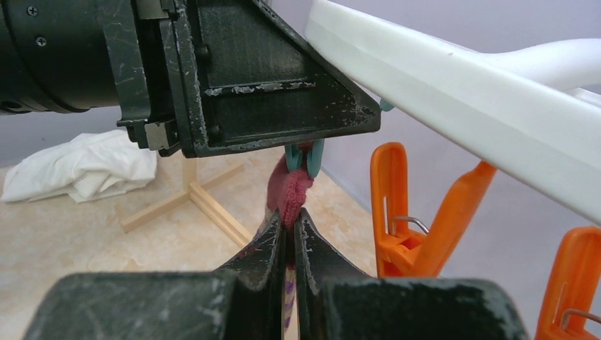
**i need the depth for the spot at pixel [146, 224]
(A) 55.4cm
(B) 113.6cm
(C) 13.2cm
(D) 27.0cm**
A

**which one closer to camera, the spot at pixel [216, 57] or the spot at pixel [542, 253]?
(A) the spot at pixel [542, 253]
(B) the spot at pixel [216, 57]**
B

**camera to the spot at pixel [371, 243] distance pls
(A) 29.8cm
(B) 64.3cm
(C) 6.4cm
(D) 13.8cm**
B

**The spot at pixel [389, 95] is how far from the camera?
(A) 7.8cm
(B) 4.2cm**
A

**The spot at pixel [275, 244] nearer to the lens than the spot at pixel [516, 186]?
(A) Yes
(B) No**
A

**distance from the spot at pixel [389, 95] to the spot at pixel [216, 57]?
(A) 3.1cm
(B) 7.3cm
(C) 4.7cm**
B

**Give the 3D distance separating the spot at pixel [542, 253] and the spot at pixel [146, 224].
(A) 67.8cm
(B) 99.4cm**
A

